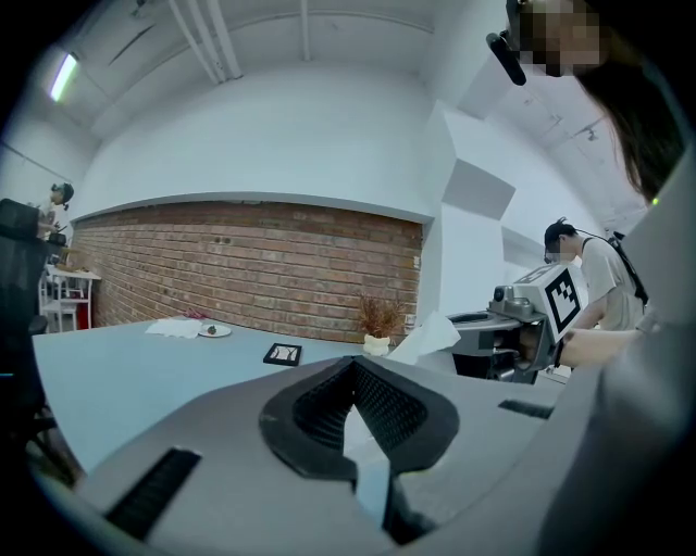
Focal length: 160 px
how far between the raised tissue located at 427,337 and the spot at pixel 423,285
(Unit: cm) Format: JSON
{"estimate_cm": 71.8}
how far between the spot at pixel 268,134 and the spot at pixel 467,171
(Unit: cm) Format: JSON
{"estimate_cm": 106.4}
how far between the spot at pixel 297,209 and the spot at pixel 484,273
(Unit: cm) Format: JSON
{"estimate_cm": 101.4}
how far between the spot at pixel 320,333 and the spot at pixel 415,131
(Unit: cm) Format: JSON
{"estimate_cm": 131.9}
